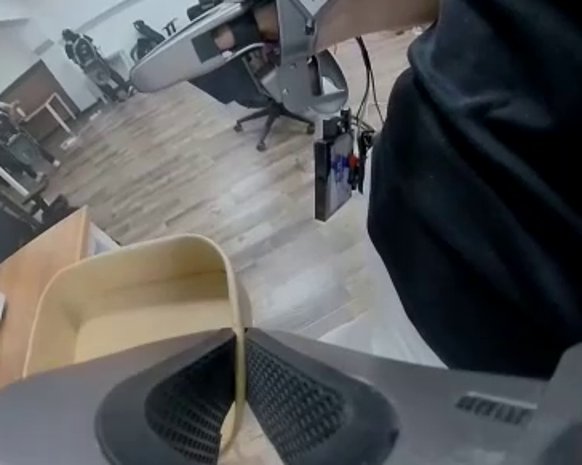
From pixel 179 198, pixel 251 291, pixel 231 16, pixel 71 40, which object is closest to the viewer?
pixel 231 16

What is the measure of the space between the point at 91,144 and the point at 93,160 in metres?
0.537

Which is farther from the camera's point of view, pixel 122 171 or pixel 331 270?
pixel 122 171

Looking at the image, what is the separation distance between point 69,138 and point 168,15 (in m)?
2.834

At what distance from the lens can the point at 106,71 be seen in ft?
9.496

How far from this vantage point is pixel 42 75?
7.475ft

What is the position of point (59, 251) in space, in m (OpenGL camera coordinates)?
(-0.576, -0.061, -0.442)

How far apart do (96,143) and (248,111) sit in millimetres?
2190

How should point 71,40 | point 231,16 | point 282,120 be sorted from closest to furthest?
point 231,16 < point 282,120 < point 71,40

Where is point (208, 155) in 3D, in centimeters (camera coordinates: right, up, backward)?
(-62.0, 59.4, -172.2)

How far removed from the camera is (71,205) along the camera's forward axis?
1.771 m

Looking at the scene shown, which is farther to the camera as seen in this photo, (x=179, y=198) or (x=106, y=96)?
(x=106, y=96)

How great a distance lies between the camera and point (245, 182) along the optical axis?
1.492 m

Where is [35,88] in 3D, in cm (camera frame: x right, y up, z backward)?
(-431.2, 252.9, -231.5)

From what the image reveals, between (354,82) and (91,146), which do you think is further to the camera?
(91,146)

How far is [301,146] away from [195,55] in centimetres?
152.6

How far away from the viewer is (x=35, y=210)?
1.336 metres

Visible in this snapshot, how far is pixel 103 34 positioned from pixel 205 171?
3.926 meters

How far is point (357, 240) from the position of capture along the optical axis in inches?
46.24

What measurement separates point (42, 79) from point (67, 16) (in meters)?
1.201

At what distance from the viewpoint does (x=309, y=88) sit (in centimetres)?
19.3

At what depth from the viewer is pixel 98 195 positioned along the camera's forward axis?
174.8 centimetres

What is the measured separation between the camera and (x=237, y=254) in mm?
1233
